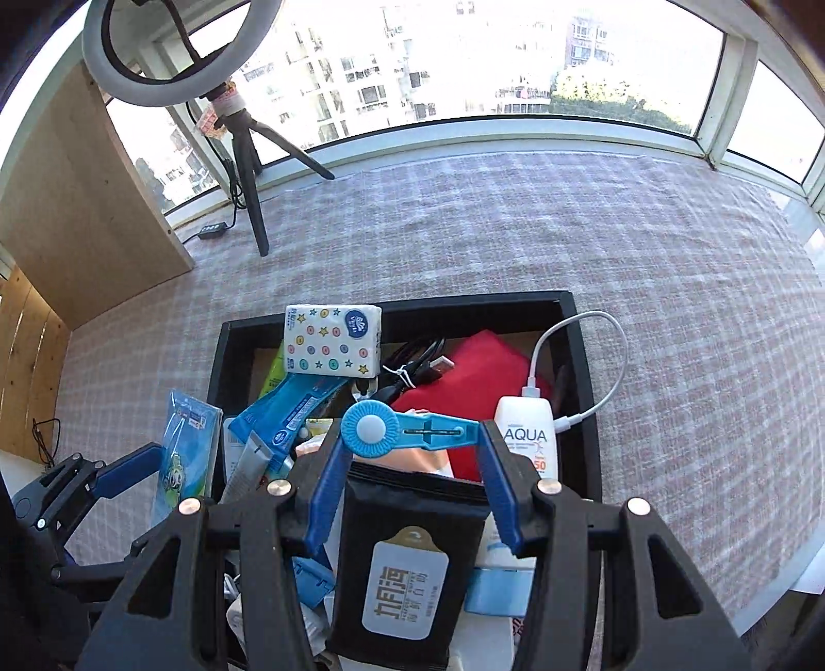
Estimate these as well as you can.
<question>Checking: how far is the white tissue pack at column 333, row 337 from my camera right now? Answer in a sentence.</question>
<answer>The white tissue pack at column 333, row 337 sits 8.3 in from the camera.</answer>
<question>Is it the pink checked cloth or the red pouch that's farther from the camera? Answer in a sentence.</question>
<answer>Comparing the red pouch and the pink checked cloth, the more distant object is the pink checked cloth.</answer>
<question>Tell me the width of the white tissue pack at column 333, row 337 in the real world. Answer in a sentence.</question>
<answer>A grasp on the white tissue pack at column 333, row 337 requires a jaw opening of about 1.9 in.</answer>
<question>Which of the light blue plastic clip or the white AQUA tube is the shorter distance from the camera? Answer in a sentence.</question>
<answer>Of the two, the light blue plastic clip and the white AQUA tube, the one nearest the camera is the light blue plastic clip.</answer>
<question>I'd like to know which is nearer the camera: the tripod or the black wipes pack at column 408, row 563. Answer in a sentence.</question>
<answer>Between the tripod and the black wipes pack at column 408, row 563, the lens is nearest to the black wipes pack.</answer>
